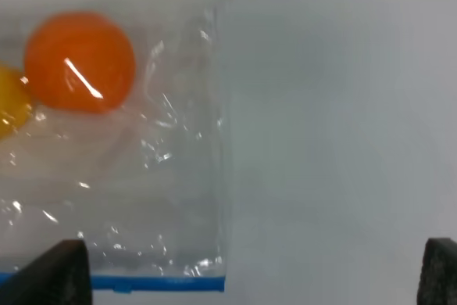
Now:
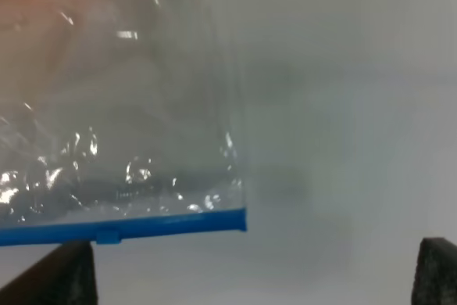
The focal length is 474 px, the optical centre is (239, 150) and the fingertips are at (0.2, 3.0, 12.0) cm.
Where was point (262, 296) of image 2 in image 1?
out of view
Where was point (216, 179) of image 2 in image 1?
[206, 255]
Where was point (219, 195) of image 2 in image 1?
[207, 264]
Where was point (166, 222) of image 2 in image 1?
[167, 282]
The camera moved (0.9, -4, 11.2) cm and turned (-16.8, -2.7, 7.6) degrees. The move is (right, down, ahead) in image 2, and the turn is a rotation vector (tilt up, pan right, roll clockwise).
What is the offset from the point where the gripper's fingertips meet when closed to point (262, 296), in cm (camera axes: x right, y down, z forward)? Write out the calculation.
In image 1: out of view, so can't triangulate
Depth by eye ≈ 23.2 cm
Right of the camera = (x - centre x) * depth / focal length = (262 - 239) * 23.2 / 474 = 1.1 cm
Down from the camera = (y - centre y) * depth / focal length = (296 - 150) * 23.2 / 474 = 7.1 cm
From the fingertips = (right, down, depth) - fingertips = (1.1, 7.1, 23.2) - (0.2, 3.0, 12.0) = (0.9, 4.1, 11.2) cm
Would closing now pinch that exact spot? no
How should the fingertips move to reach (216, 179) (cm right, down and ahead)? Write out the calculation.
In image 1: (206, 255)
Lens distortion: small
With the camera's turn undone = (206, 255) rotated by (16.8, 2.7, -7.6) degrees = (234, 116)
Disparity in y = 116 - 179 = -63 px
Pixels from centre = 116 - 150 = -34 px
Depth = (focal length * move down - pixels from centre * move ahead) / disparity = (474 * (-4) - (-34) * 11.2) / (-63) = (-1896 - (-380.8)) / (-63) = -1515.2 / (-63) = 24.1 cm
Right of the camera = (x - centre x) * depth / focal length = (216 - 239) * 24.1 / 474 = -1.2 cm
Down from the camera = (y - centre y) * depth / focal length = (179 - 150) * 24.1 / 474 = 1.5 cm
From the fingertips = (right, down, depth) - fingertips = (-1.2, 1.5, 24.1) - (0.2, 3.0, 12.0) = (-1.4, -1.5, 12.1) cm
Would closing now pinch that exact spot? no
